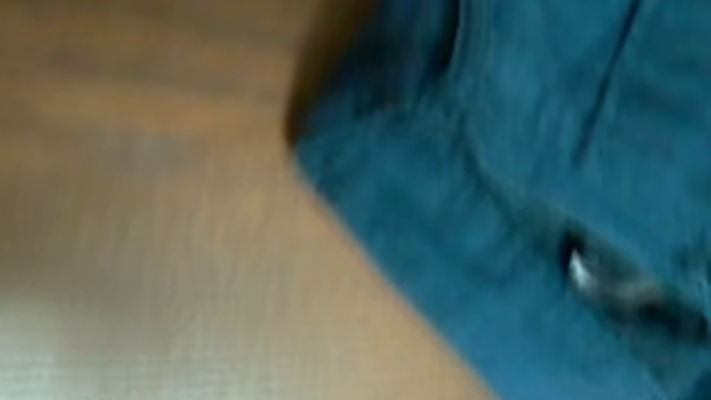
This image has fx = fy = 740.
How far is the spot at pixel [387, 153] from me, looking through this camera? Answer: 20.7 centimeters from the camera.
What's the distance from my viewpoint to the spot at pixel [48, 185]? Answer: Depth: 18.0 centimeters.
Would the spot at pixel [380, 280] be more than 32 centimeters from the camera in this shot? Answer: nope
